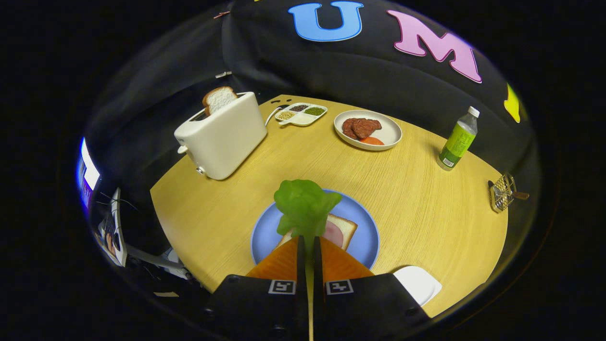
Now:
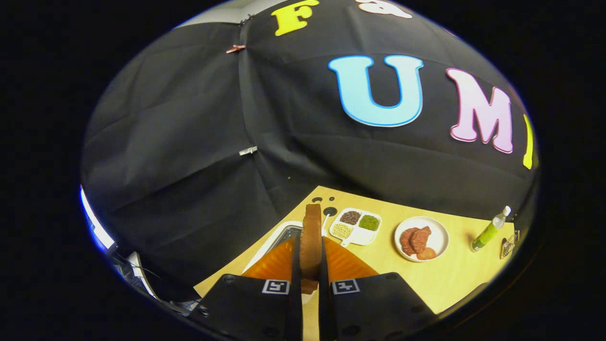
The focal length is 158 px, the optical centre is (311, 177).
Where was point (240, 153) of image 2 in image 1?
[216, 76]
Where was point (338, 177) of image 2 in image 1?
[298, 87]
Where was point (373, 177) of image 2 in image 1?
[327, 83]
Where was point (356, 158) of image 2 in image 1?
[310, 68]
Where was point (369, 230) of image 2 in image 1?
[312, 115]
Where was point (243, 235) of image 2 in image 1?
hidden
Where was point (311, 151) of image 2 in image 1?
[275, 68]
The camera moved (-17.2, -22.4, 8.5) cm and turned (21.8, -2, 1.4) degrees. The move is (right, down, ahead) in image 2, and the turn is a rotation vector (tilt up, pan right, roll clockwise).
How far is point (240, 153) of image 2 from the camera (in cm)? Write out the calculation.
Match in image 1: (216, 76)
Lens distortion: too large to triangulate
Estimated depth ≈ 74.7 cm
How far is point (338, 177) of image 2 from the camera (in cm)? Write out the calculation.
Match in image 1: (298, 87)
Lens distortion: too large to triangulate
Estimated depth ≈ 71.6 cm
